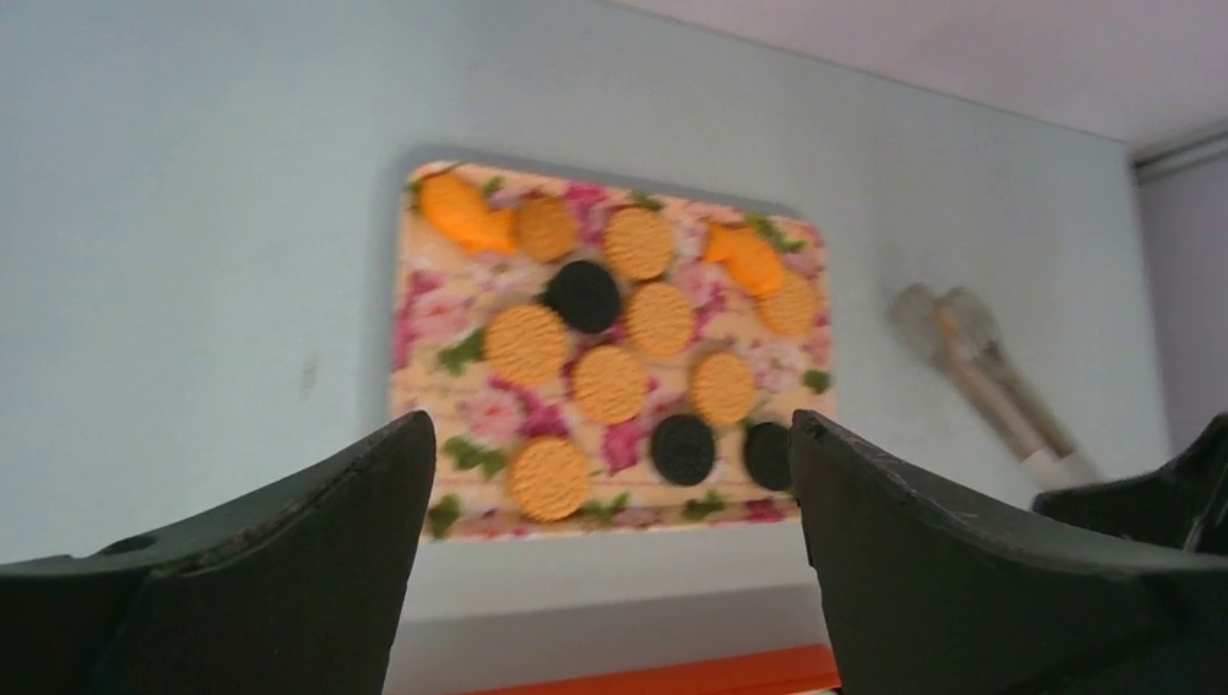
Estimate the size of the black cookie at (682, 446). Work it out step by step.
Actual size: about 4.4 cm
Edge pixels: (682, 414), (682, 485)
Size in pixels = 485 - 414 = 71 px
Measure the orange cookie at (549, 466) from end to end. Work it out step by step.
Actual size: about 4.7 cm
Edge pixels: (549, 437), (549, 520)
Size in pixels = 520 - 437 = 83 px
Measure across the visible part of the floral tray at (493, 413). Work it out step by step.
Actual size: about 21.5 cm
Edge pixels: (612, 187), (612, 530)
Size in pixels = 530 - 187 = 343 px
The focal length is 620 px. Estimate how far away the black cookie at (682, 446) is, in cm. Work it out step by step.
Distance = focal length * actual size / size in pixels = 620 * 4.4 / 71 = 38.4 cm
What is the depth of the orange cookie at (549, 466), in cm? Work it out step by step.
Distance = focal length * actual size / size in pixels = 620 * 4.7 / 83 = 35.1 cm
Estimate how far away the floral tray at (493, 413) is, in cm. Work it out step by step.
Distance = focal length * actual size / size in pixels = 620 * 21.5 / 343 = 38.9 cm
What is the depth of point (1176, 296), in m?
0.66
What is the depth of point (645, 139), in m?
0.43
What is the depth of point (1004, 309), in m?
0.55
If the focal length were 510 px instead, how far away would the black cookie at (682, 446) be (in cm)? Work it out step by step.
Distance = focal length * actual size / size in pixels = 510 * 4.4 / 71 = 31.6 cm
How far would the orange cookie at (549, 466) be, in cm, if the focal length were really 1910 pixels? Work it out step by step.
Distance = focal length * actual size / size in pixels = 1910 * 4.7 / 83 = 108.2 cm
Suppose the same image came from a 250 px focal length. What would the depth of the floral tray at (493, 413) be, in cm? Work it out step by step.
Distance = focal length * actual size / size in pixels = 250 * 21.5 / 343 = 15.7 cm
